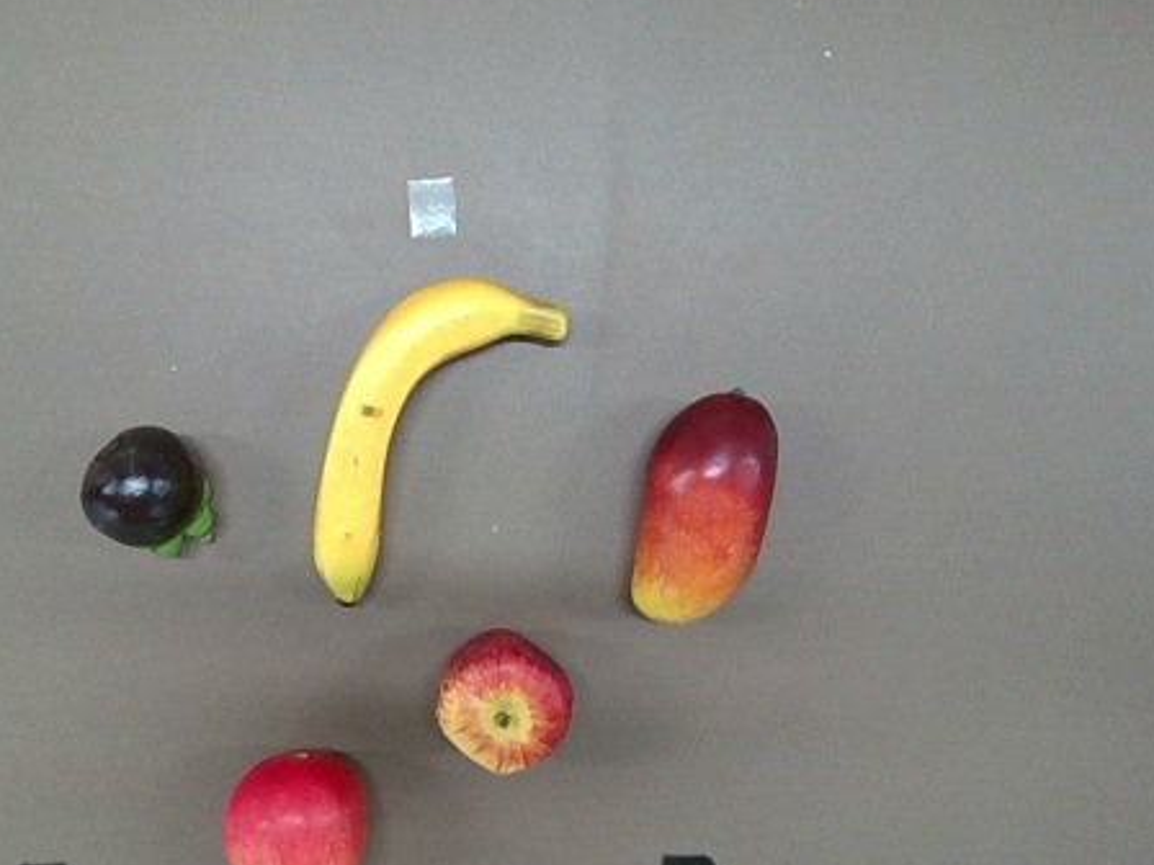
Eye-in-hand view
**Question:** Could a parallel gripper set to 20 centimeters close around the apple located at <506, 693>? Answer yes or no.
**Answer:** Yes.

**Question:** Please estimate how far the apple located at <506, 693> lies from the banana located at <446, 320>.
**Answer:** 18.8 centimeters.

